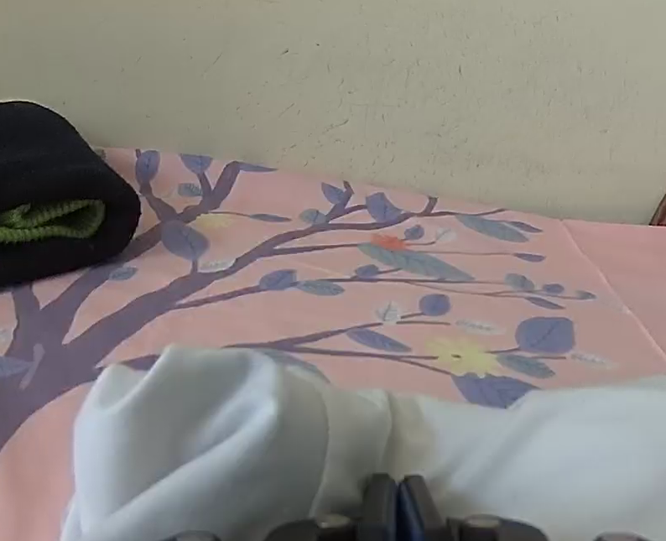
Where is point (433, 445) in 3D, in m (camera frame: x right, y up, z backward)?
(0.025, -0.044, -0.153)

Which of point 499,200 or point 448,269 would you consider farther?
point 499,200

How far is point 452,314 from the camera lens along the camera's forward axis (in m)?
0.30

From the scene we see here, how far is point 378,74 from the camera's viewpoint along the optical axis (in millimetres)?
448

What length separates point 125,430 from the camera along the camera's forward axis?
114 millimetres

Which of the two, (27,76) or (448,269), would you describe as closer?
(448,269)

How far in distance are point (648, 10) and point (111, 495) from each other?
1.630 feet

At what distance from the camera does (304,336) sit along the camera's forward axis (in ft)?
0.88

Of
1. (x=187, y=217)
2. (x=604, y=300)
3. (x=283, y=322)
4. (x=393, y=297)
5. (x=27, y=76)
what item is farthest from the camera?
(x=27, y=76)

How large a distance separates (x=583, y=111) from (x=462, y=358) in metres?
0.29

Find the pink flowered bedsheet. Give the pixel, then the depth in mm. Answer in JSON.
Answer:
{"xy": [301, 275], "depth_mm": 326}

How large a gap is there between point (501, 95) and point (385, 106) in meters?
0.09

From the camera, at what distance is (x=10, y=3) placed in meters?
0.41

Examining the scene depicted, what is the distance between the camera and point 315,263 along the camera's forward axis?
0.34 meters

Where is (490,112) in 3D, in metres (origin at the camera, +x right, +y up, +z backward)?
(0.118, 0.124, -0.462)

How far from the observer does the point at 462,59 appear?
44.4 centimetres

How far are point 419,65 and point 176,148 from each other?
193 mm

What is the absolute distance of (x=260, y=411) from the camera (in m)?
0.12
